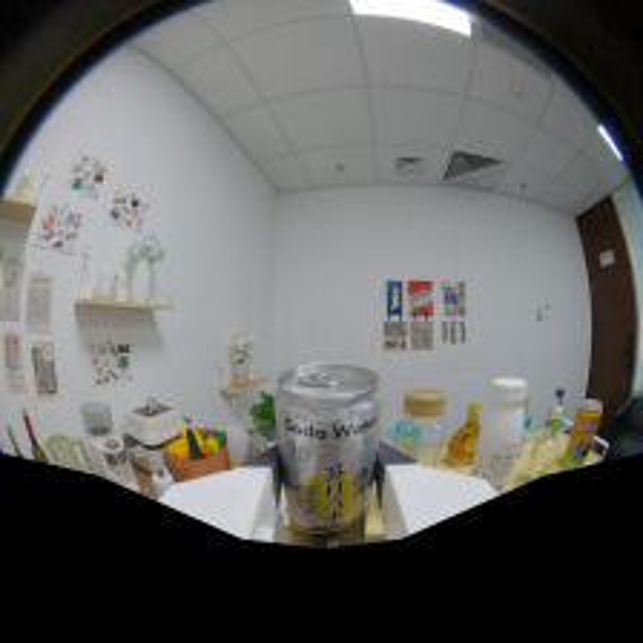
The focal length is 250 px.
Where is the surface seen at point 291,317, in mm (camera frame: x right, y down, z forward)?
(-258, -52, 2129)

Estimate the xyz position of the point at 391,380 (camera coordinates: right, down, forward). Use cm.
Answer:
(56.6, 46.1, 193.8)

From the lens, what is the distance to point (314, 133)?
1.339 m

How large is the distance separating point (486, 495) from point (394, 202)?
7.563 ft

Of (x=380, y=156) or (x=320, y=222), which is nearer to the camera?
(x=380, y=156)

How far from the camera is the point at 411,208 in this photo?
1.942 metres

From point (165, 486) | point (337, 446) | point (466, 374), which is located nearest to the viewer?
point (337, 446)

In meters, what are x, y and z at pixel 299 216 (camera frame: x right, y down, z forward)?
(-0.198, -0.976, 2.148)

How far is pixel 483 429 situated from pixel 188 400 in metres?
1.203

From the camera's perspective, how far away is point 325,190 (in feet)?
6.926

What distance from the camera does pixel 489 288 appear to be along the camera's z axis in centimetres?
177.8

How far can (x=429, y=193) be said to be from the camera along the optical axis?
1.910m

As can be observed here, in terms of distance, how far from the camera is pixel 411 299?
75.36 inches

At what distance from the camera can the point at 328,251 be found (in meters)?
2.079

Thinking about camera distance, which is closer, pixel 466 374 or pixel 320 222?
pixel 466 374

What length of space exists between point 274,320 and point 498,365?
2008mm

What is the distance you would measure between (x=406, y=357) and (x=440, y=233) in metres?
1.094

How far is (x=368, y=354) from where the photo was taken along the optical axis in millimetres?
1983

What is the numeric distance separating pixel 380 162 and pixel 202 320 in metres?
1.731

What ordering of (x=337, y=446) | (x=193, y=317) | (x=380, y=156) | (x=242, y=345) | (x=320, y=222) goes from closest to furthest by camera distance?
(x=337, y=446), (x=193, y=317), (x=242, y=345), (x=380, y=156), (x=320, y=222)

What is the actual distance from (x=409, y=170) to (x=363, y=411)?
2226 millimetres

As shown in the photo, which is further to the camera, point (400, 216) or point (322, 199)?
point (322, 199)

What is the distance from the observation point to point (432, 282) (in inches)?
74.14
